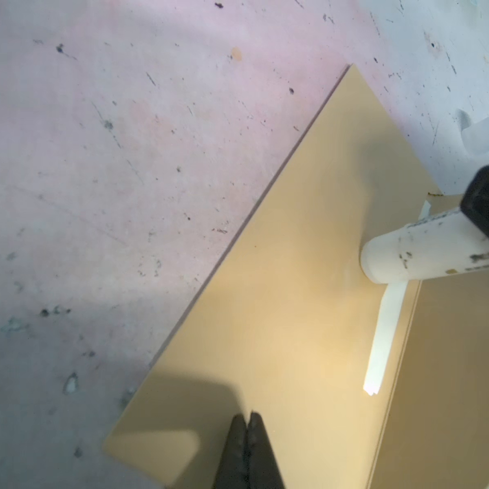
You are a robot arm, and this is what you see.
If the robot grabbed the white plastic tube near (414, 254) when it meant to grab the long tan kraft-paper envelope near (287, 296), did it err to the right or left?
right
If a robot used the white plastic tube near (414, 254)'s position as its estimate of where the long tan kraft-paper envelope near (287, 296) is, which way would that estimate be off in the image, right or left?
right
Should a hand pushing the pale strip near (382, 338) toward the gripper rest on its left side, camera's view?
no
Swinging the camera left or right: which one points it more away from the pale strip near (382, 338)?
left
